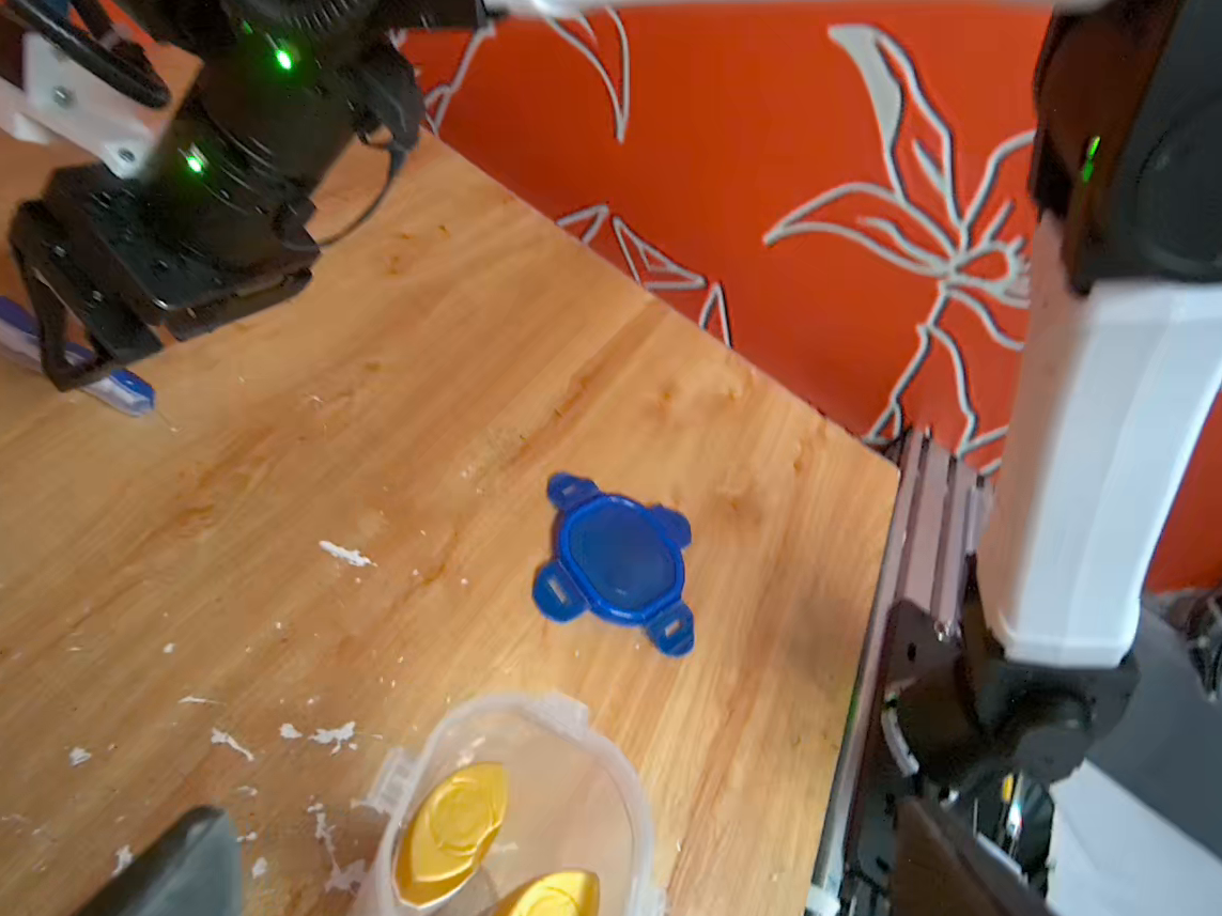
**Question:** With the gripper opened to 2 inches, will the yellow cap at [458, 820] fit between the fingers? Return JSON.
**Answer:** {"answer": true}

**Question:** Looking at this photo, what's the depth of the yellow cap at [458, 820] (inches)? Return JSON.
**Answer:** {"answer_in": 8.4}

